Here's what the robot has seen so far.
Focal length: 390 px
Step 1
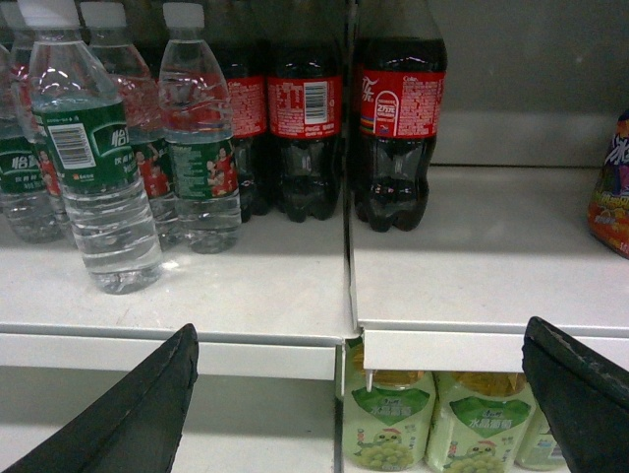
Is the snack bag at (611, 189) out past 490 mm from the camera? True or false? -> False
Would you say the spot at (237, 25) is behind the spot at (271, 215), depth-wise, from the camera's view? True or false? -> False
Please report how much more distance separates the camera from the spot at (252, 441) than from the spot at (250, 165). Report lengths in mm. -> 77 mm
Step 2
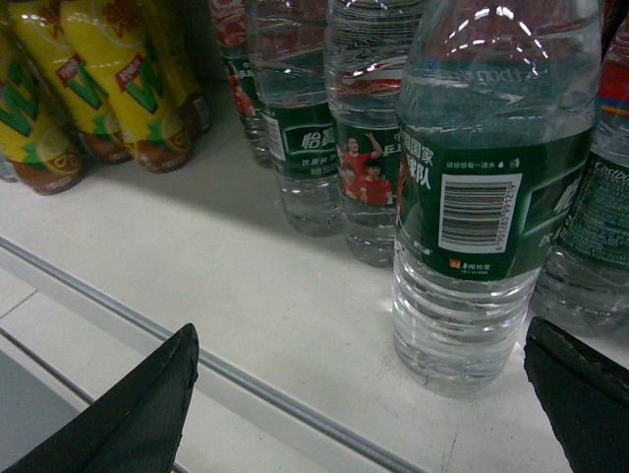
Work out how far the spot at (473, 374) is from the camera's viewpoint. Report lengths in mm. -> 201 mm
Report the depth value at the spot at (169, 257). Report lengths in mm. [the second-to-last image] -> 404 mm
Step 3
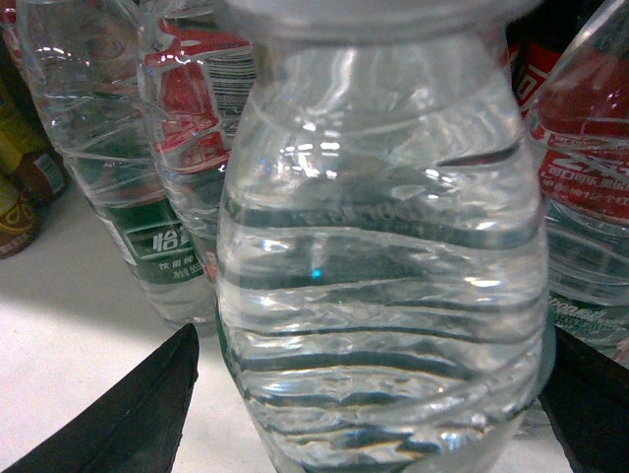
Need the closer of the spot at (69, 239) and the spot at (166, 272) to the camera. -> The spot at (166, 272)
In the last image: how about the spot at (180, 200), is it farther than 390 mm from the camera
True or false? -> False
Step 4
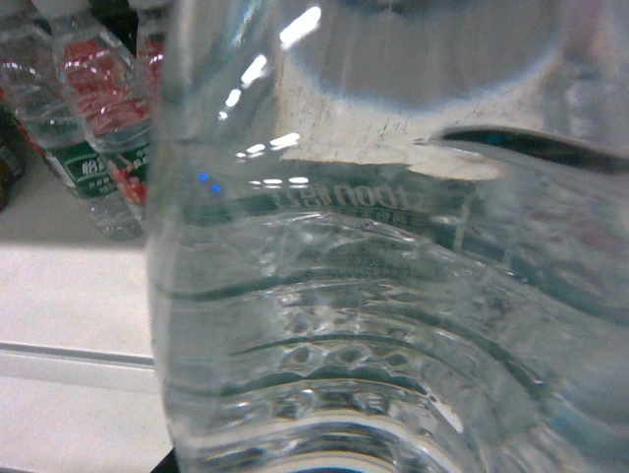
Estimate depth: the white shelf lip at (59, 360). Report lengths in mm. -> 327 mm
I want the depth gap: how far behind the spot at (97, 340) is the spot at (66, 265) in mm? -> 72 mm
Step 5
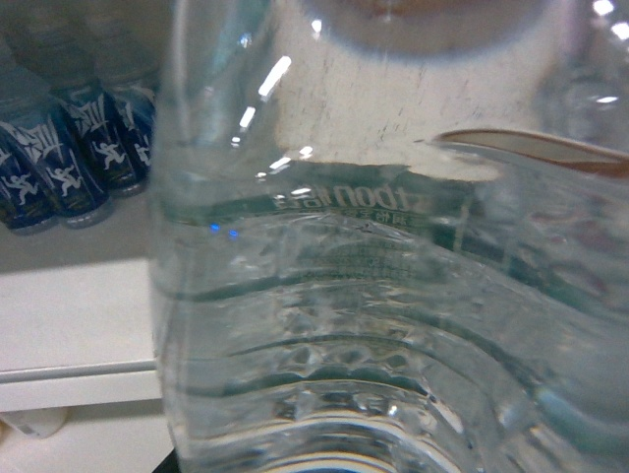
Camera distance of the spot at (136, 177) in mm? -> 532 mm
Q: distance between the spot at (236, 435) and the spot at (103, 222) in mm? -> 516 mm
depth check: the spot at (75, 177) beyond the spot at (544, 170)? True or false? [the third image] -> True
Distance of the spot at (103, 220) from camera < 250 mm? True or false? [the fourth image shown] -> False
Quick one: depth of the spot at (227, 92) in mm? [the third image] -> 130 mm
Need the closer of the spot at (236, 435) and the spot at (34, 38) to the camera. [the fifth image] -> The spot at (236, 435)
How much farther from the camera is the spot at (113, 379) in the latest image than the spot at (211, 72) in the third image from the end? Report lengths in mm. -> 194 mm
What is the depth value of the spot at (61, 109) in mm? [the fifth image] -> 439 mm
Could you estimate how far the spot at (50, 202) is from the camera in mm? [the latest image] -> 478 mm
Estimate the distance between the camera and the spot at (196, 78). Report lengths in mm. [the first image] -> 336 mm
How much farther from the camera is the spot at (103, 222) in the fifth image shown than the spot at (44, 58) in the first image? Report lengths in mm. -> 237 mm
